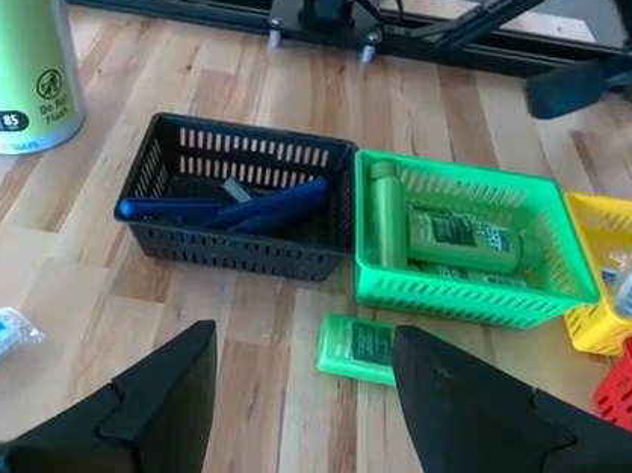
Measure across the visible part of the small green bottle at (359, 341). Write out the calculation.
Physical size ≈ 3.6 cm
Endpoints: (353, 376), (364, 320)
Size in pixels = √((364 - 353)² + (376 - 320)²) = 57 px
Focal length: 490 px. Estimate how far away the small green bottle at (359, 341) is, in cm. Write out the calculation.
Depth = focal length · physical size / size in pixels = 490 · 3.6 / 57 = 30.9 cm
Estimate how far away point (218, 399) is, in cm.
30.0
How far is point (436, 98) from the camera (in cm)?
53.2
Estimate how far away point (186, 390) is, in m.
0.078
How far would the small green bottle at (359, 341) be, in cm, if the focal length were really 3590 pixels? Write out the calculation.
Depth = focal length · physical size / size in pixels = 3590 · 3.6 / 57 = 226.7 cm
